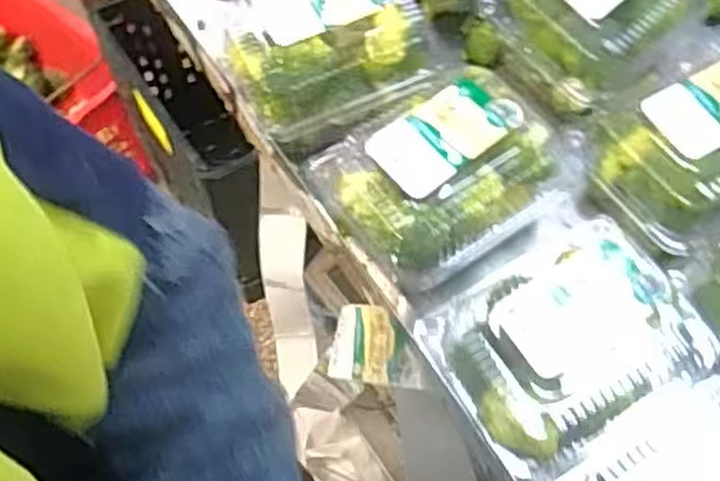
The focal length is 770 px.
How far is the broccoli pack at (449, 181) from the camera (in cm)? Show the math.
Edge pixels: (353, 242), (533, 108)
True size: about 17.5 cm
Apparent size = sqrt((533 - 353)^2 + (242 - 108)^2) = 224 px
Distance from the camera = focal length * true size / apparent size = 770 * 17.5 / 224 = 60.2 cm
